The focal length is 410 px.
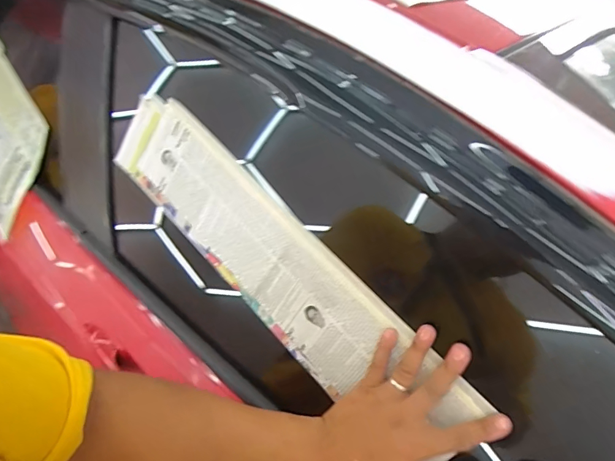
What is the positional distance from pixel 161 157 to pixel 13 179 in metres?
0.598

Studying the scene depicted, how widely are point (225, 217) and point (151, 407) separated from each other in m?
0.248

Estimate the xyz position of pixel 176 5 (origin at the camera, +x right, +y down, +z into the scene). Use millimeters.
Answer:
(-188, -323, 584)

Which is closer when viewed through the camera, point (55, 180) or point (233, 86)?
point (55, 180)

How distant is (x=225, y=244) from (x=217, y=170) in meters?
0.098

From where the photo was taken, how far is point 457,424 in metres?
0.381

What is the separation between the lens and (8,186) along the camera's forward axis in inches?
38.19

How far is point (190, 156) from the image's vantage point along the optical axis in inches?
22.33

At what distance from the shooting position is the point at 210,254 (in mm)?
568

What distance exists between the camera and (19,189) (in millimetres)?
958

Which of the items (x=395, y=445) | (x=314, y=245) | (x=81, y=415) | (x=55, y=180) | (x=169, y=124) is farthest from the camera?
(x=55, y=180)

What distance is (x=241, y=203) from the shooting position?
1.708 ft

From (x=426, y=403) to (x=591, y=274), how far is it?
0.803 ft

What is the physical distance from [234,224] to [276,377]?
353 millimetres

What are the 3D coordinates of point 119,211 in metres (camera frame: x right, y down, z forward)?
(-0.782, -0.080, 1.691)

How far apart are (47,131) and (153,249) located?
2.493 feet

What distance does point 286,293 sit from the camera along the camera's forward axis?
0.490 m

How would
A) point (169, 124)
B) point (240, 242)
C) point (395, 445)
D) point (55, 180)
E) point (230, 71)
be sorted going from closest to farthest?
point (395, 445)
point (240, 242)
point (169, 124)
point (55, 180)
point (230, 71)

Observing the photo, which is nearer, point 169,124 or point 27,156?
point 169,124

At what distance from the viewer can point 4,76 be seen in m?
1.064

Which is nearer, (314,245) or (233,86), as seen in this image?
(314,245)

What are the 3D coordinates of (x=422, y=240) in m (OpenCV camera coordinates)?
(0.209, 0.018, 0.739)

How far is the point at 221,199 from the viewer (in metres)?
0.536
